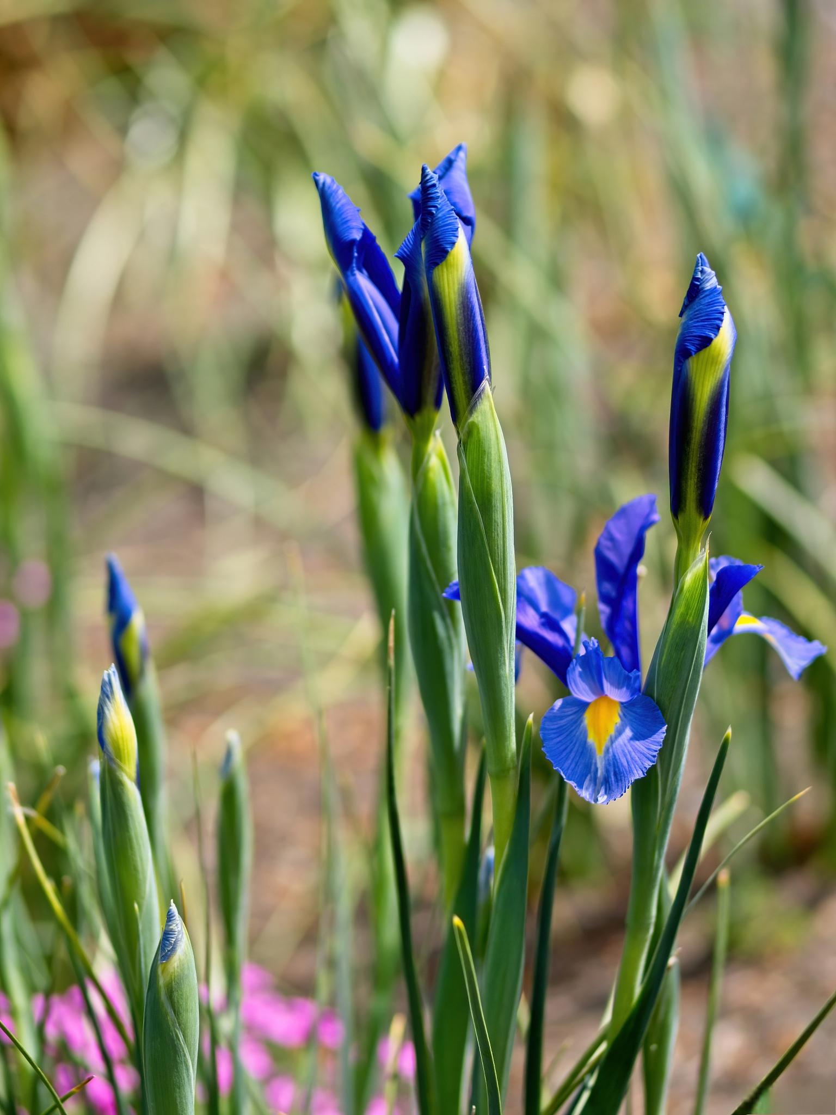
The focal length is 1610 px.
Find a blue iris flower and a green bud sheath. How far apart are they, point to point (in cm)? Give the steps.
Blue iris flower: pixel (362, 274), depth ≈ 39.8 cm
Green bud sheath: pixel (439, 636), depth ≈ 40.7 cm
Difference across the image ≈ 9.2 cm
Depth difference = 40.7 - 39.8 = 0.9 cm
Distance = √(difference across the image² + depth difference²) = √(9.2² + 0.9²) = 9.2 cm
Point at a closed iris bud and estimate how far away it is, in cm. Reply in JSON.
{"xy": [476, 490], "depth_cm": 36.6}
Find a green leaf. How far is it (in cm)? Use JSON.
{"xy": [507, 930], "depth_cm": 38.2}
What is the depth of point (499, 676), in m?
0.374
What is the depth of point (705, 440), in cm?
35.6
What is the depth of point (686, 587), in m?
0.359
